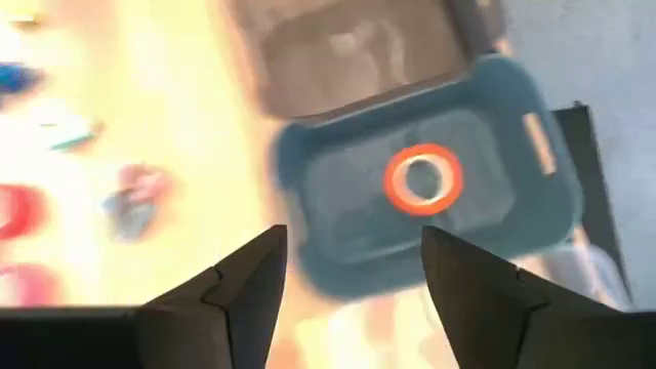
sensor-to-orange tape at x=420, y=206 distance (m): 0.299
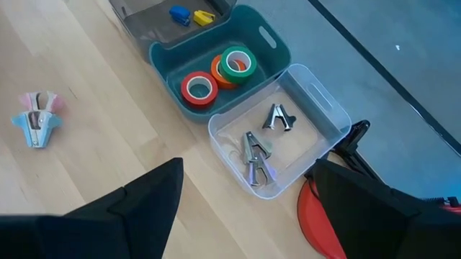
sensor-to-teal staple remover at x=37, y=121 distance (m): 0.346
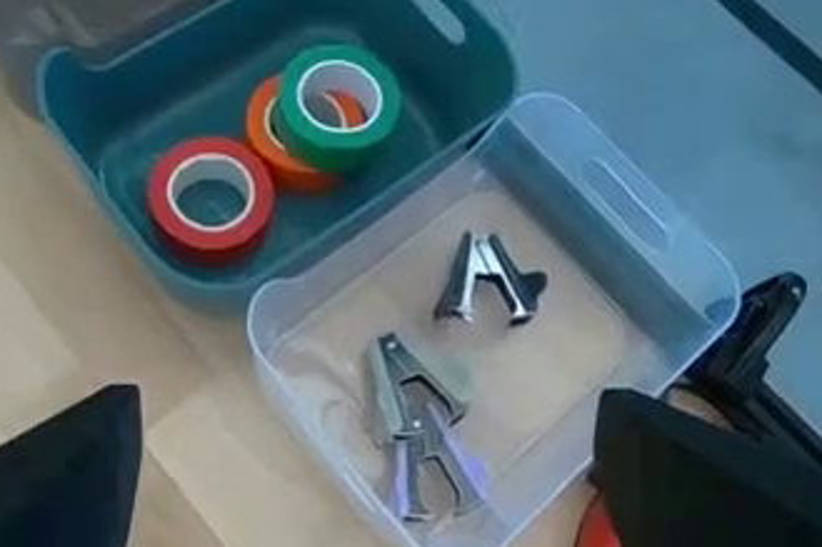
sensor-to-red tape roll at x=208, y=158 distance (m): 0.411
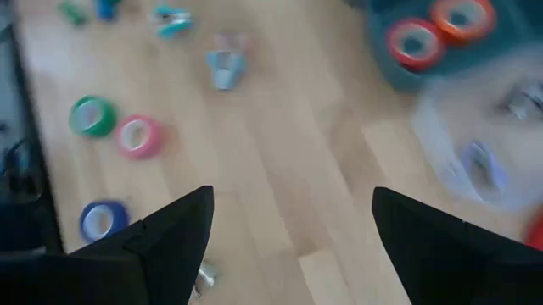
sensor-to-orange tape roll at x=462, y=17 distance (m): 0.339
